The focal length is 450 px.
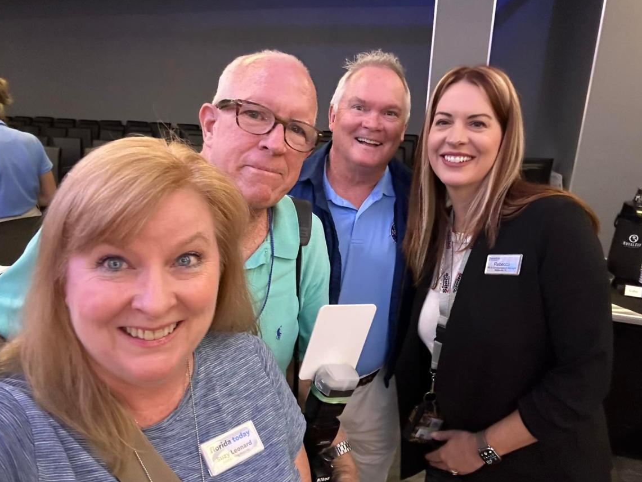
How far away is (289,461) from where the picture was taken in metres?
0.87

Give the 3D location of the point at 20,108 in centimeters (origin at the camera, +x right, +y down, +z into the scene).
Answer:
(-586, -257, 889)

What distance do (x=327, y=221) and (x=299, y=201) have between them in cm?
32

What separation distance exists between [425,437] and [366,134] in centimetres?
109

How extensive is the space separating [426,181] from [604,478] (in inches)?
41.9

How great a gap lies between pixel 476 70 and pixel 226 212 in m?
0.98

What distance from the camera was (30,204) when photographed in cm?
283

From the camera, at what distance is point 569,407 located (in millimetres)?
1224

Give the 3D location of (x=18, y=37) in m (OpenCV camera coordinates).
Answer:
(-5.69, -3.83, 8.60)

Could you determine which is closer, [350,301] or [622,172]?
[350,301]

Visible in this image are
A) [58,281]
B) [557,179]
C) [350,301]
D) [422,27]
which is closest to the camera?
[58,281]

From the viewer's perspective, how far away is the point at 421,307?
1.50 metres

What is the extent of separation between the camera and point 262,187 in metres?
1.08

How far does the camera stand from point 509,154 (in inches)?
53.8

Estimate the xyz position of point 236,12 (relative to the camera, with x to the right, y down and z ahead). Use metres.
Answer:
(-1.43, -3.85, 7.67)

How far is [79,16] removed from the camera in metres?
8.27

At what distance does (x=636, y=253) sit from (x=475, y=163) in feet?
4.73

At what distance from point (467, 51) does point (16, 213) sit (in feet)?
13.2

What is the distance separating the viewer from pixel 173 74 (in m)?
8.16

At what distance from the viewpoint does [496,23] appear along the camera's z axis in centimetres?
661

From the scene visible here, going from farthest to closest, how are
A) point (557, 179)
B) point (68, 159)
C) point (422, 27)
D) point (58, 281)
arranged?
point (422, 27)
point (68, 159)
point (557, 179)
point (58, 281)

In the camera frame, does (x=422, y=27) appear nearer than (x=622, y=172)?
No

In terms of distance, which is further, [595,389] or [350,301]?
[350,301]
